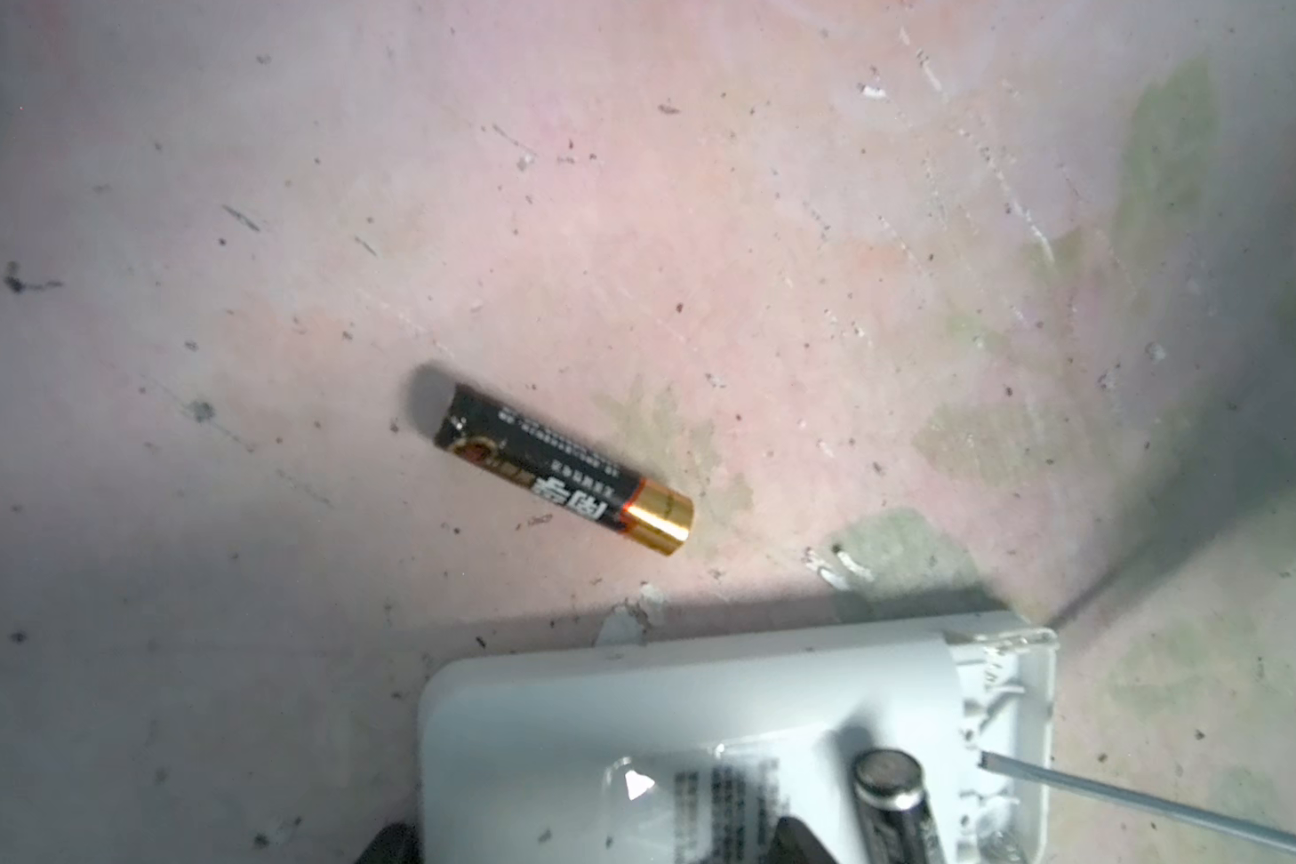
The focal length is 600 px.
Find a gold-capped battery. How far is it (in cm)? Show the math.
Location: (489, 435)
Opposite edges: (446, 413), (689, 533)
Apparent span = sqrt((689 - 446)**2 + (533 - 413)**2) = 271 px
Actual span ~ 4.3 cm
Depth = focal length * actual span / apparent span = 600 * 4.3 / 271 = 9.5 cm
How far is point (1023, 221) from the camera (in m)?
0.130
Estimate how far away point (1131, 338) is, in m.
0.141
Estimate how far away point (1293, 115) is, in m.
0.154
